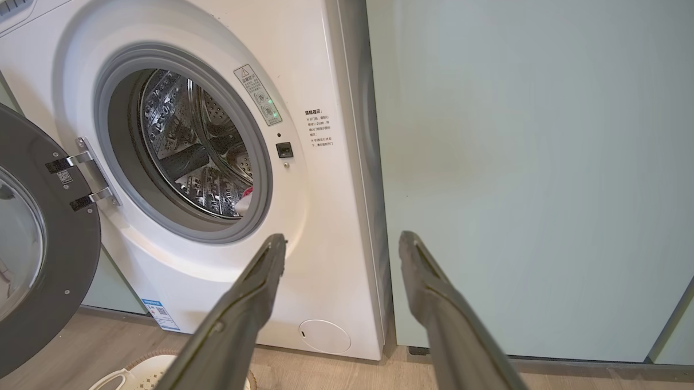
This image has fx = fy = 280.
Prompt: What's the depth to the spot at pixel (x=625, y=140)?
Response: In camera coordinates, the spot at pixel (x=625, y=140) has a depth of 30.3 centimetres.

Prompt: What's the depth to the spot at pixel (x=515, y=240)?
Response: In camera coordinates, the spot at pixel (x=515, y=240) has a depth of 38.4 centimetres.

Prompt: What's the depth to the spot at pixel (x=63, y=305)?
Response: In camera coordinates, the spot at pixel (x=63, y=305) has a depth of 45.8 centimetres.

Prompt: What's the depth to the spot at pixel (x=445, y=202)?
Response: In camera coordinates, the spot at pixel (x=445, y=202) has a depth of 37.7 centimetres.

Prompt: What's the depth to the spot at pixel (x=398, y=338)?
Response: In camera coordinates, the spot at pixel (x=398, y=338) has a depth of 52.1 centimetres.

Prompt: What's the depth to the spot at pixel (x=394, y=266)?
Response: In camera coordinates, the spot at pixel (x=394, y=266) has a depth of 44.9 centimetres.

